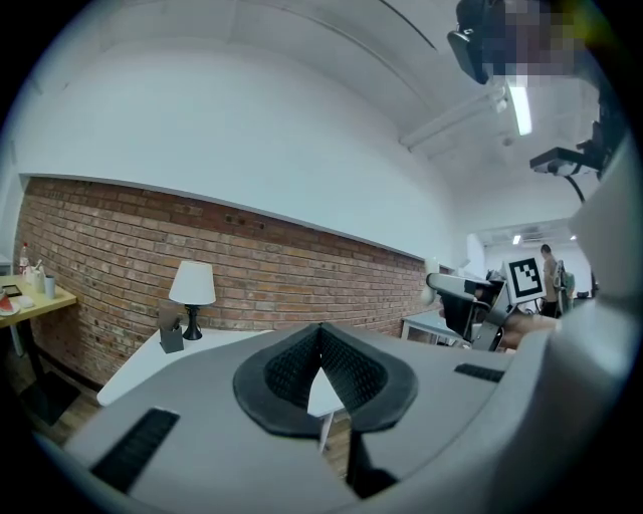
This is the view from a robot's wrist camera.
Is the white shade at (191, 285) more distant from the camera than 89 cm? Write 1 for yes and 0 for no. 0
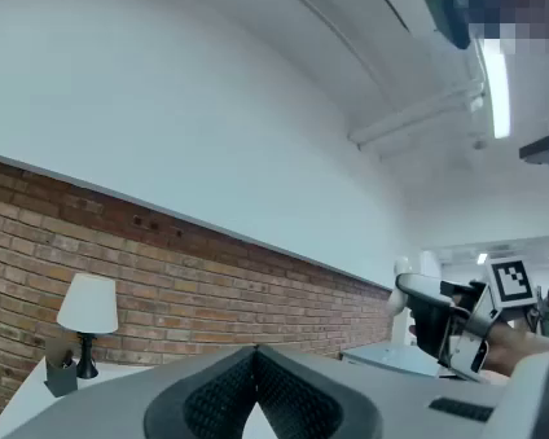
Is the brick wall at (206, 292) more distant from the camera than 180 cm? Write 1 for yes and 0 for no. 0
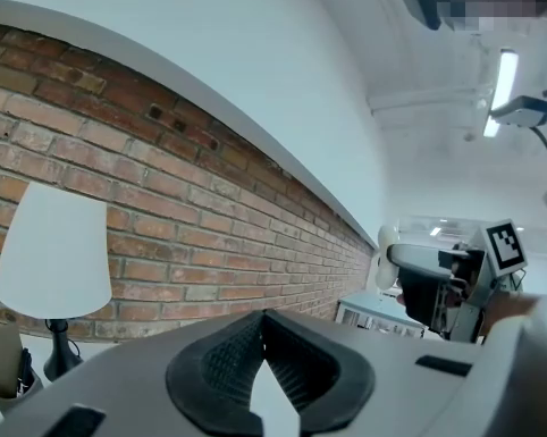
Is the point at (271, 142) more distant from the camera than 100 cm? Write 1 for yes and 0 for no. 0
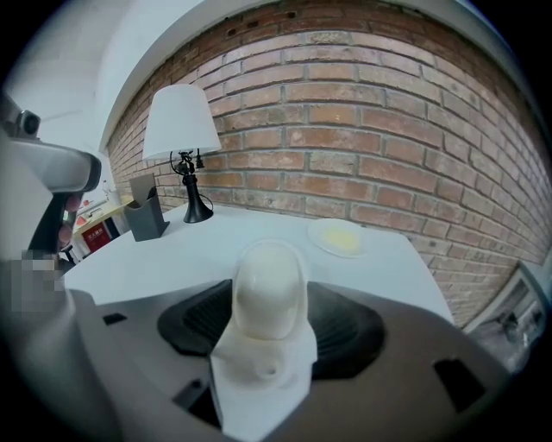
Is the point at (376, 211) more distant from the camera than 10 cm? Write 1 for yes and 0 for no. 1
